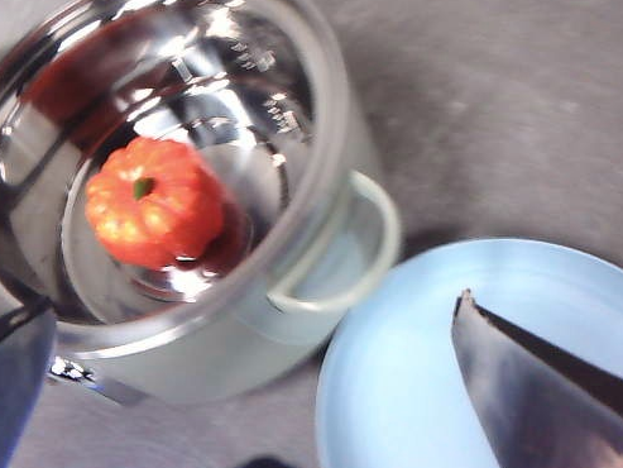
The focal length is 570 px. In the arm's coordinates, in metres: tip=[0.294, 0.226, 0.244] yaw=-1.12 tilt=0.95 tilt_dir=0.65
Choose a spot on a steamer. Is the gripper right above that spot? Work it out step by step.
Steamer: pixel (221, 306)
Spot straight below the gripper: (360, 452)
Error right in the image ≈ -0.039 m
Error up in the image ≈ 0.040 m
Image right, in the arm's axes = (cos(yaw), sin(yaw)) = (cos(-1.12), sin(-1.12)) = (0.436, -0.900)
Image up, in the arm's axes = (-sin(yaw), cos(yaw)) = (0.900, 0.436)
Move = error right * image right + error up * image up = -0.039 * (0.436, -0.900) + 0.040 * (0.900, 0.436) = (0.019, 0.053) m
Goal = tip + move = (0.294, 0.226) + (0.019, 0.053) = (0.313, 0.279) m
Length of the move = sqrt(0.019^2 + 0.053^2) = 0.056 m
Lined up (within 0.02 m)? 0.056 >= 0.02, so no
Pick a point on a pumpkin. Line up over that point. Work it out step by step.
Pumpkin: pixel (154, 201)
Spot straight below the gripper: (360, 452)
Error right in the image ≈ -0.092 m
Error up in the image ≈ 0.118 m
Image right, in the arm's axes = (cos(yaw), sin(yaw)) = (cos(-1.12), sin(-1.12)) = (0.436, -0.900)
Image up, in the arm's axes = (-sin(yaw), cos(yaw)) = (0.900, 0.436)
Move = error right * image right + error up * image up = -0.092 * (0.436, -0.900) + 0.118 * (0.900, 0.436) = (0.066, 0.134) m
Goal = tip + move = (0.294, 0.226) + (0.066, 0.134) = (0.360, 0.360) m
Length of the move = sqrt(0.066^2 + 0.134^2) = 0.149 m
Lined up to begin with (within 0.02 m)? 0.149 >= 0.02, so no
